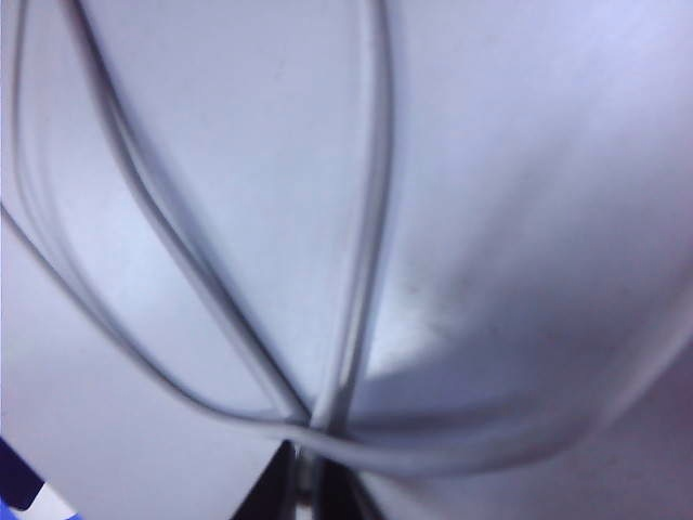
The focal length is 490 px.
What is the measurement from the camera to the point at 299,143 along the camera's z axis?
0.314 feet

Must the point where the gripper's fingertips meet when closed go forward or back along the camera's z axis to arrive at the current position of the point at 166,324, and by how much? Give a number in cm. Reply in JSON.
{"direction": "forward", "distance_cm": 3.6}

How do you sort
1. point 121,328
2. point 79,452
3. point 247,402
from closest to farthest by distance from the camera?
1. point 247,402
2. point 121,328
3. point 79,452

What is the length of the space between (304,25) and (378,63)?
0.057ft

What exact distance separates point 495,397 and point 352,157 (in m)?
0.05

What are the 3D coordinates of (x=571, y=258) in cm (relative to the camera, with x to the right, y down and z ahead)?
(3.3, 0.0, 7.4)

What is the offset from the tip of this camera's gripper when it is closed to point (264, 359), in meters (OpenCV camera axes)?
(-0.011, -0.014, 0.016)

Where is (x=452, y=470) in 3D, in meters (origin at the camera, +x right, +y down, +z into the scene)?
(0.019, 0.040, 0.094)

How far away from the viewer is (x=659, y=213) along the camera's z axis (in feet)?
0.22

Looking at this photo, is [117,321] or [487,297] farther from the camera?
[117,321]

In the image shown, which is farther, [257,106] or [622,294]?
[257,106]

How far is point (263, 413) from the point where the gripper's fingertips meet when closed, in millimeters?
26

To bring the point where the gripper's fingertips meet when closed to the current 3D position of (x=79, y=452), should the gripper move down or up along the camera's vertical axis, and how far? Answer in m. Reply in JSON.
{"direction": "down", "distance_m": 0.032}

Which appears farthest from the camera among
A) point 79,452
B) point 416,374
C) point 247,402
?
point 79,452

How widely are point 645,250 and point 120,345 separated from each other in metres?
0.14

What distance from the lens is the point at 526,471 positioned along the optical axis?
86mm

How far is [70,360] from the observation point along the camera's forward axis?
165 millimetres

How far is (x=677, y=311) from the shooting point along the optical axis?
6.9cm

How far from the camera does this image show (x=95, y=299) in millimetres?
149

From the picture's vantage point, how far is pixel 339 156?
3.60 inches

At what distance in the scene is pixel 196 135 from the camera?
110 millimetres

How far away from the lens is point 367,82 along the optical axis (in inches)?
3.35

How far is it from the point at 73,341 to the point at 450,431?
0.13 metres

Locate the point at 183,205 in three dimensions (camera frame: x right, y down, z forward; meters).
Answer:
(-0.041, -0.013, 0.118)

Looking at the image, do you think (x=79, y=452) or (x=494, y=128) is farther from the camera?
(x=79, y=452)

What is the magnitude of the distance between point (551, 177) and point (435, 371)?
3.9 cm
